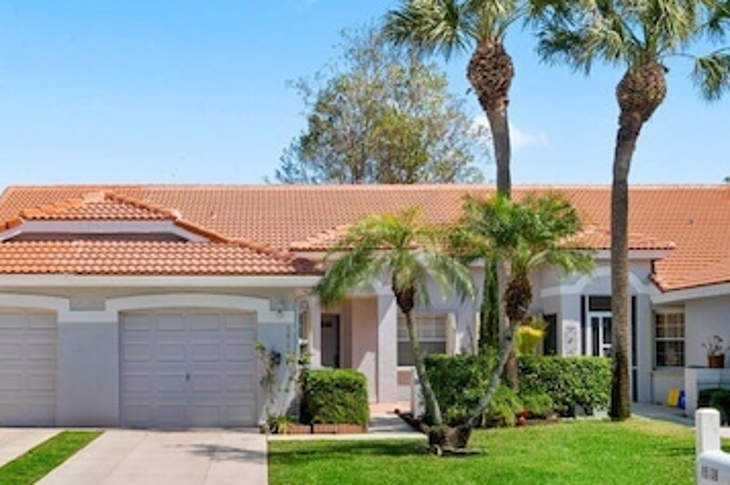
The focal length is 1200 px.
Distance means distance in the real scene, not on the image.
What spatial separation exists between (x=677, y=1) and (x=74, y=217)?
1267 cm

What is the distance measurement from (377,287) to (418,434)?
745 cm

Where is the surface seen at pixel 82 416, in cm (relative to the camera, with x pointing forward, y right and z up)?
(2222, -524, -323)

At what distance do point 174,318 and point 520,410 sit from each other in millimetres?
6850

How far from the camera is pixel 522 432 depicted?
21608 mm

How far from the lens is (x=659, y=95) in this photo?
23465 mm

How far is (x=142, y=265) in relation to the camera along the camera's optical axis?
22.3 metres

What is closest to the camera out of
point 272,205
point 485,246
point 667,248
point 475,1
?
point 485,246

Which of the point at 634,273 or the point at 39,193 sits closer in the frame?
the point at 634,273

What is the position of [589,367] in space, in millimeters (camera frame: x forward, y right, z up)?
(24683, 4575, -2540)

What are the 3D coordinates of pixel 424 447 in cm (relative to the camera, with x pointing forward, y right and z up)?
(1947, 95, -330)

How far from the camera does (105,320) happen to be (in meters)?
22.3

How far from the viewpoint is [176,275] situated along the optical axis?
22.1m

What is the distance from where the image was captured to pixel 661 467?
17.0m

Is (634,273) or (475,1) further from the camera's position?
(634,273)

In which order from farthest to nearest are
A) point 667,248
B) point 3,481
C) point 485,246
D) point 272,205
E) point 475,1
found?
point 272,205
point 667,248
point 475,1
point 485,246
point 3,481

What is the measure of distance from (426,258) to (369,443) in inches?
130

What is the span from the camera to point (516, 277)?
64.1ft

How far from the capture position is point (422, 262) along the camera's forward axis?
1968 centimetres

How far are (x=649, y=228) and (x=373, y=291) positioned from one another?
29.5 feet

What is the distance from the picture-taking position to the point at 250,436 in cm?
2132

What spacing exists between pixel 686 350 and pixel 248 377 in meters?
11.7

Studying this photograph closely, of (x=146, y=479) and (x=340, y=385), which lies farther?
(x=340, y=385)
